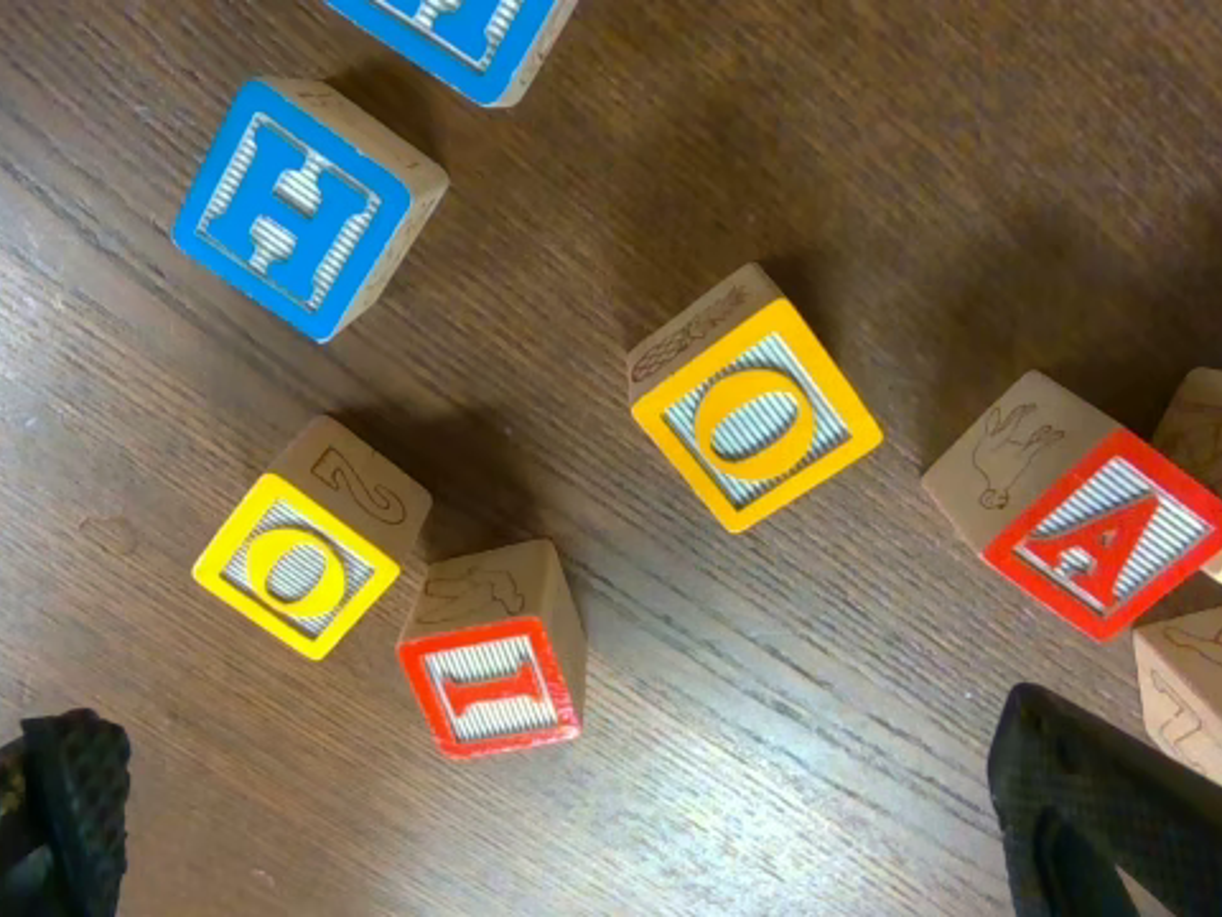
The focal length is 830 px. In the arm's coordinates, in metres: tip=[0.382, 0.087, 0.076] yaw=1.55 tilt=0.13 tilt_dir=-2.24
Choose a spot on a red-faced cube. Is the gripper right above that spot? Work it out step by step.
Red-faced cube: pixel (495, 645)
Going straight down, the gripper lands at: (572, 473)
Error right in the image ≈ -0.012 m
Error up in the image ≈ -0.024 m
Image right, in the arm's axes = (cos(yaw), sin(yaw)) = (cos(1.55), sin(1.55)) = (0.021, 1.000)
Image up, in the arm's axes = (-sin(yaw), cos(yaw)) = (-1.000, 0.021)
Move = error right × image right + error up × image up = -0.012 × (0.021, 1.000) + (-0.024) × (-1.000, 0.021) = (0.024, -0.013) m
Target = tip + move = (0.382, 0.087) + (0.024, -0.013) = (0.406, 0.074) m
Distance to move = √(0.024² + (-0.013)²) = 0.027 m
Lined up (within 0.02 m)? 0.027 ≥ 0.02, so no
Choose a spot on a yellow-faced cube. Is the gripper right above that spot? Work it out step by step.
Yellow-faced cube: pixel (749, 411)
Going straight down, the gripper lands at: (572, 473)
Error right in the image ≈ 0.030 m
Error up in the image ≈ 0.025 m
Image right, in the arm's axes = (cos(yaw), sin(yaw)) = (cos(1.55), sin(1.55)) = (0.021, 1.000)
Image up, in the arm's axes = (-sin(yaw), cos(yaw)) = (-1.000, 0.021)
Move = error right × image right + error up × image up = 0.030 × (0.021, 1.000) + 0.025 × (-1.000, 0.021) = (-0.024, 0.031) m
Target = tip + move = (0.382, 0.087) + (-0.024, 0.031) = (0.358, 0.118) m
Distance to move = √((-0.024)² + 0.031²) = 0.039 m
Lined up (within 0.02 m)? 0.039 ≥ 0.02, so no
